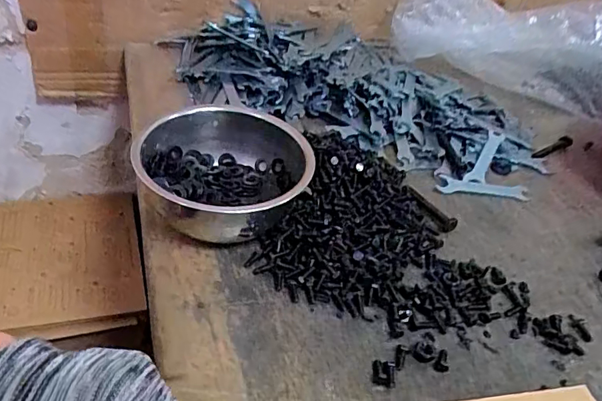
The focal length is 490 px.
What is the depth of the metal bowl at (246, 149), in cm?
48.7
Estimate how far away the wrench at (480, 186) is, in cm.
58.1
